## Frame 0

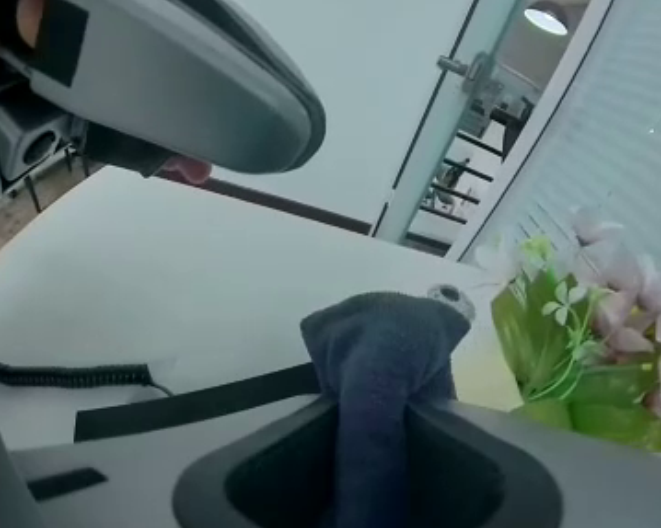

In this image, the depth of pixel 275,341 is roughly 23.6 centimetres.
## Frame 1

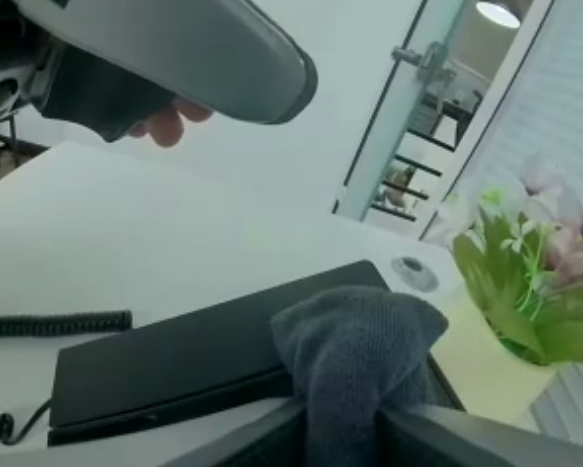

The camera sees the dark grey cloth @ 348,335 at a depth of 10.0 centimetres.
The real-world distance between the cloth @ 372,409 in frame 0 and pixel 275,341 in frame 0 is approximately 15.5 centimetres.
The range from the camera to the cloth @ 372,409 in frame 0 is 9.4 centimetres.
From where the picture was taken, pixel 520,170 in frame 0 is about 38.9 centimetres away.
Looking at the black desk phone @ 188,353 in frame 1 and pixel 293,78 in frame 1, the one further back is the black desk phone @ 188,353 in frame 1.
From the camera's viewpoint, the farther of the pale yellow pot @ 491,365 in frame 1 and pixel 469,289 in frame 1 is pixel 469,289 in frame 1.
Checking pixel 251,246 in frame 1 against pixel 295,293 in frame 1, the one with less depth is pixel 295,293 in frame 1.
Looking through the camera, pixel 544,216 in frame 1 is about 18.3 centimetres away.
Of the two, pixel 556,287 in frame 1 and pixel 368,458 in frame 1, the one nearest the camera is pixel 368,458 in frame 1.
